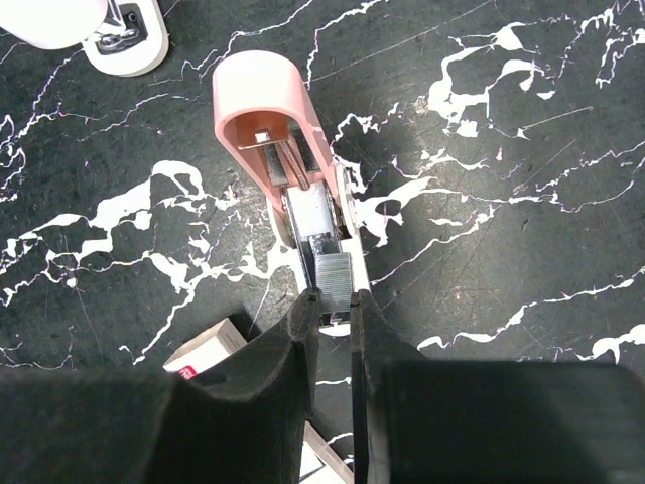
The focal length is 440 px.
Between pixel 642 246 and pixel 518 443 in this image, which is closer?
pixel 518 443

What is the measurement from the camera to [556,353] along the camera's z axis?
0.172 m

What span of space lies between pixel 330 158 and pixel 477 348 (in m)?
0.102

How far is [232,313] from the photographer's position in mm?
186

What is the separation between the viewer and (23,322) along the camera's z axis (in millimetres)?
200

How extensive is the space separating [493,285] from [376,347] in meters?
0.098

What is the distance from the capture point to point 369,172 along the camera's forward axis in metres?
0.168

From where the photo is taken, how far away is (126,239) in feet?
0.610

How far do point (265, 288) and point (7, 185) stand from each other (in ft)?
0.372

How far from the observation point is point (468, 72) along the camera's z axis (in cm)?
15.6

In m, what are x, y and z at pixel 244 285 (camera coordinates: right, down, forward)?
(-0.032, 0.018, 0.183)

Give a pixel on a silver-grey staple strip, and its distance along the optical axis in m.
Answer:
(335,275), 0.150 m

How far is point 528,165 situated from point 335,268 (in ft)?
0.273

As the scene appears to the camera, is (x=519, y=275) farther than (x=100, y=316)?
No

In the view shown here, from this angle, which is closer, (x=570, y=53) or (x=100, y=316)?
(x=570, y=53)

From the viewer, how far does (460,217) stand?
0.547ft

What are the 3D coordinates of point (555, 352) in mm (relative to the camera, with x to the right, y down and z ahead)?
(96, 46, 172)

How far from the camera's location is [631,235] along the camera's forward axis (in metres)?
0.159
